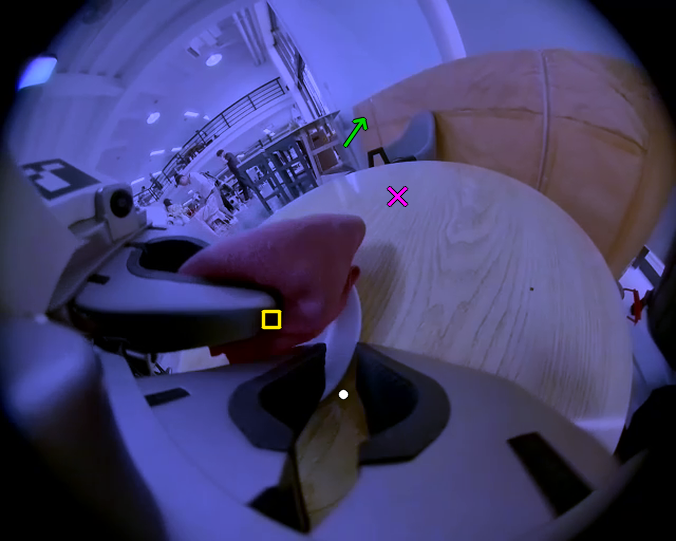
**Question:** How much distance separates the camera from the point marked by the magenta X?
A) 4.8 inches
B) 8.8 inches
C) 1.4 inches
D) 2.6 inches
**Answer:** B

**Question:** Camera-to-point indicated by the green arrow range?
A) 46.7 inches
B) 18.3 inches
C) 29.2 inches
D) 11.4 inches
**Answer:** A

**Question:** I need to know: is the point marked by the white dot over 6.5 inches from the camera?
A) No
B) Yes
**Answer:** A

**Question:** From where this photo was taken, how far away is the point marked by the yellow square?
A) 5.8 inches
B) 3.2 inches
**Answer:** B

